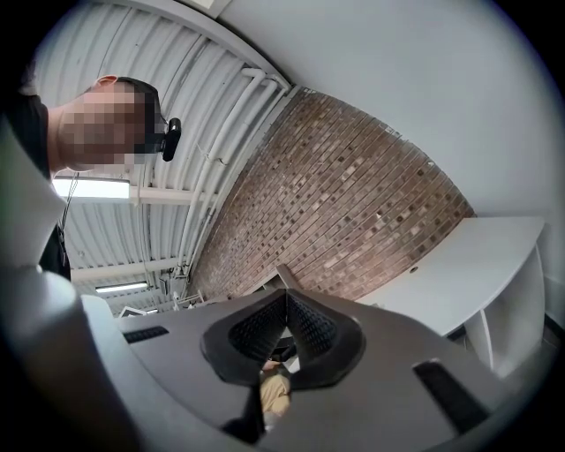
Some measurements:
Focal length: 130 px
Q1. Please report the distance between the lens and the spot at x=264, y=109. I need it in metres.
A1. 1.116 m.

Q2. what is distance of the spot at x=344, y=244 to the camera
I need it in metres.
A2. 0.882 m.

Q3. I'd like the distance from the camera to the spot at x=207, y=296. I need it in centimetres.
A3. 245.7 cm.

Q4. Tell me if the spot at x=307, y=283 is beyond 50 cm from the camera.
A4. Yes.

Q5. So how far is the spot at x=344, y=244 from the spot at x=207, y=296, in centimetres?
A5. 295.3 cm.

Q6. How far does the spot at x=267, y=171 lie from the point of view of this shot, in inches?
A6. 51.9 in.

